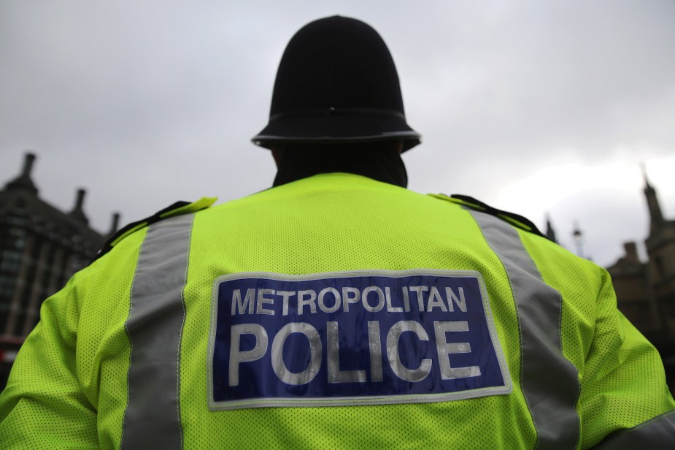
Ranking the black shoulder epaulette at 155,219 and the police patch at 352,340 by depth, the farther comes out as the black shoulder epaulette.
The estimated length of the police patch at 352,340 is 28.3 cm.
The physical width of the black helmet at 336,89 comes out to 20.0 cm.
At full length, the black shoulder epaulette at 155,219 measures close to 16.0 cm.
